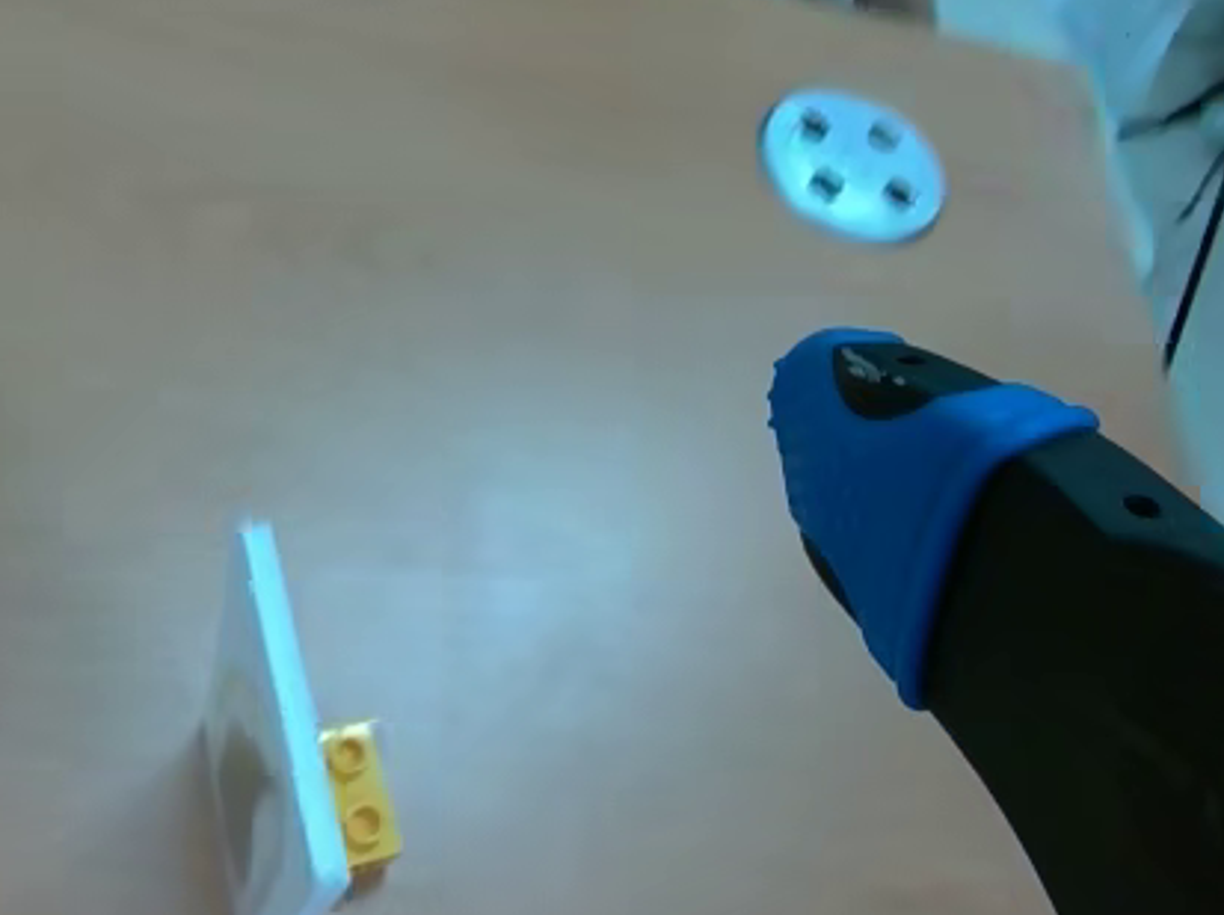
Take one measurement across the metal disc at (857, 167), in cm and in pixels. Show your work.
Real span: about 7.6 cm
Endpoints: (765, 121), (940, 209)
Span in pixels = sqrt((940 - 765)^2 + (209 - 121)^2) = 196 px
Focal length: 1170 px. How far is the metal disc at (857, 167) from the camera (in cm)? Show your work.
Distance from the camera = focal length * real span / span in pixels = 1170 * 7.6 / 196 = 45.4 cm
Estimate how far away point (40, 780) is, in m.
0.280
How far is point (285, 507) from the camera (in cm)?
33.2
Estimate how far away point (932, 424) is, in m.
0.098
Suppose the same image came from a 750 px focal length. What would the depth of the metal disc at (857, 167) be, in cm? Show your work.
Distance from the camera = focal length * real span / span in pixels = 750 * 7.6 / 196 = 29.1 cm
